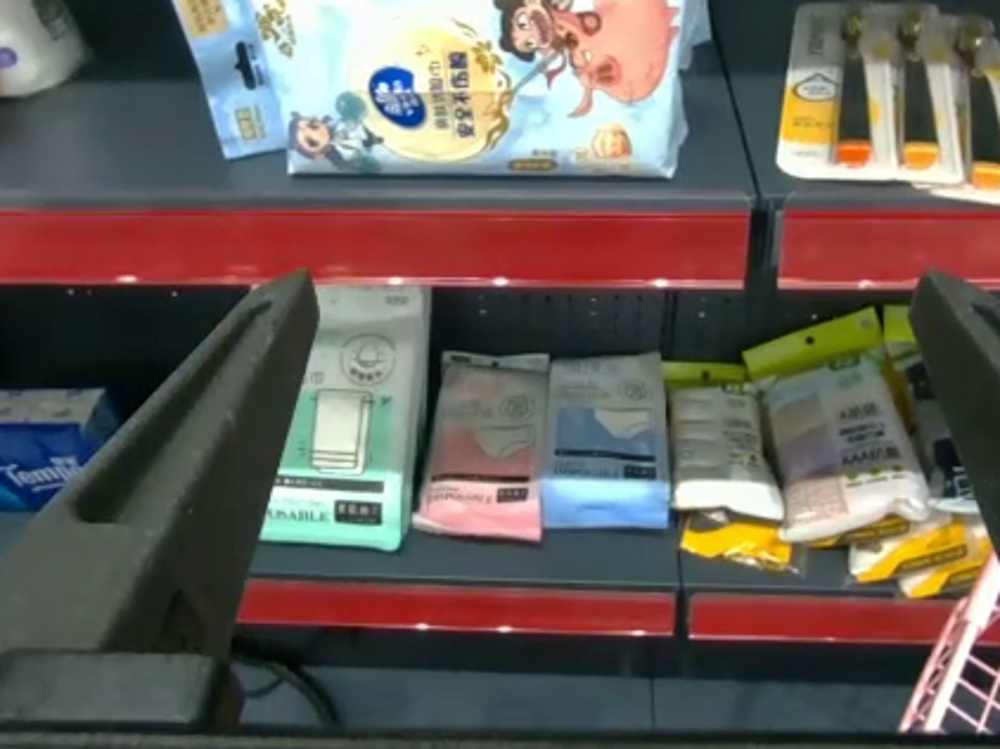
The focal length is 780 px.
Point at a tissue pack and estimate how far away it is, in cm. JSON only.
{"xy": [475, 53], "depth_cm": 34.5}
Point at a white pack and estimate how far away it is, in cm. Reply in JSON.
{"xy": [723, 477], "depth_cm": 69.4}
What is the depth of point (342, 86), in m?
0.359
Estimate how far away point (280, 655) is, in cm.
94.6
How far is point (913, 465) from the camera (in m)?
0.665
